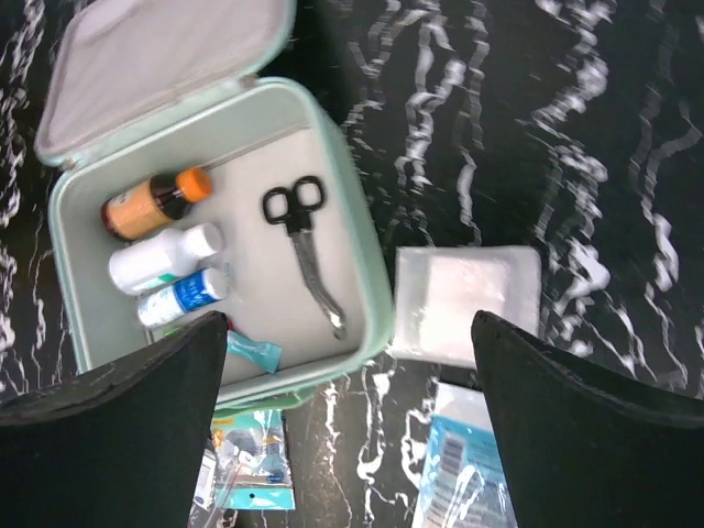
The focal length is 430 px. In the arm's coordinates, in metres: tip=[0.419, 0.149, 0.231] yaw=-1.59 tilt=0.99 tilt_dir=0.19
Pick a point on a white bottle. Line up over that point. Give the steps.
White bottle: at (162, 259)
Spot straight below the gripper: (431, 314)
Offset right in the image ~ -0.229 m
Offset up in the image ~ 0.049 m
Image right, in the arm's axes = (cos(yaw), sin(yaw)) = (cos(-1.59), sin(-1.59)) = (-0.019, -1.000)
Image up, in the arm's axes = (-sin(yaw), cos(yaw)) = (1.000, -0.019)
Move = offset right * image right + offset up * image up = -0.229 * (-0.019, -1.000) + 0.049 * (1.000, -0.019) = (0.053, 0.228) m
Goal = tip + move = (0.419, 0.149) + (0.053, 0.228) = (0.472, 0.377) m
Length of the move = sqrt(0.053**2 + 0.228**2) = 0.234 m
Lined up already (within 0.02 m)? 0.234 >= 0.02, so no
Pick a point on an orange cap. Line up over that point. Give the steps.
Orange cap: at (194, 182)
Spot straight below the gripper: (431, 314)
Offset right in the image ~ -0.200 m
Offset up in the image ~ 0.116 m
Image right, in the arm's axes = (cos(yaw), sin(yaw)) = (cos(-1.59), sin(-1.59)) = (-0.019, -1.000)
Image up, in the arm's axes = (-sin(yaw), cos(yaw)) = (1.000, -0.019)
Move = offset right * image right + offset up * image up = -0.200 * (-0.019, -1.000) + 0.116 * (1.000, -0.019) = (0.120, 0.198) m
Goal = tip + move = (0.419, 0.149) + (0.120, 0.198) = (0.539, 0.347) m
Length of the move = sqrt(0.120**2 + 0.198**2) = 0.232 m
Lined up already (within 0.02 m)? 0.232 >= 0.02, so no
